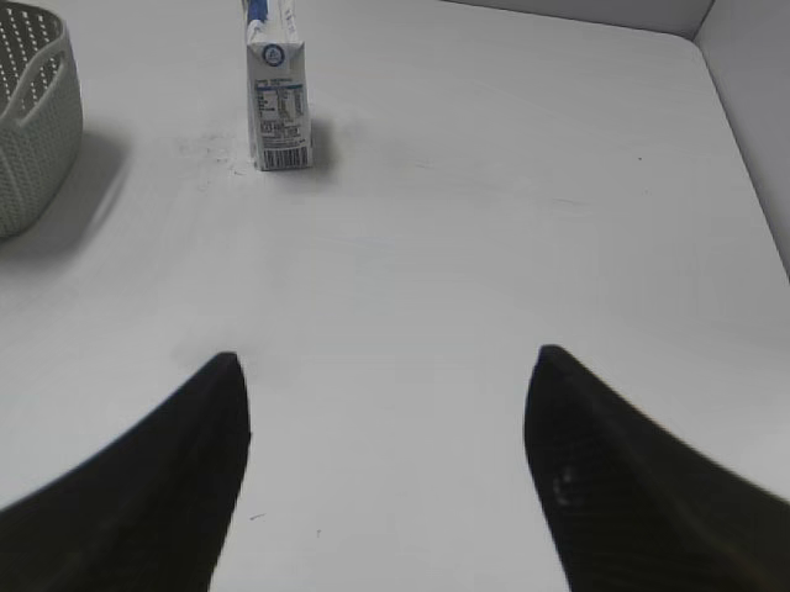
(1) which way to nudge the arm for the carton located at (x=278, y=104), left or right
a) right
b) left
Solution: b
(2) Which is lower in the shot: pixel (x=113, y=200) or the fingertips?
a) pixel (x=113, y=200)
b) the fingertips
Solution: b
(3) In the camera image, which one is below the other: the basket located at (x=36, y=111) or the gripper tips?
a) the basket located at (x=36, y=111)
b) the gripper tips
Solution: b
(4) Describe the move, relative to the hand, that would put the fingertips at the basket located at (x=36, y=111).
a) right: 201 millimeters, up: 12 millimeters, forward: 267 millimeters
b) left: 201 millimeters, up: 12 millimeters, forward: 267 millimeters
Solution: b
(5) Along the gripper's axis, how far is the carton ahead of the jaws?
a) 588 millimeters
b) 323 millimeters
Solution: b
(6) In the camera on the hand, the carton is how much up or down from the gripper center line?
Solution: Up: 8 millimeters.
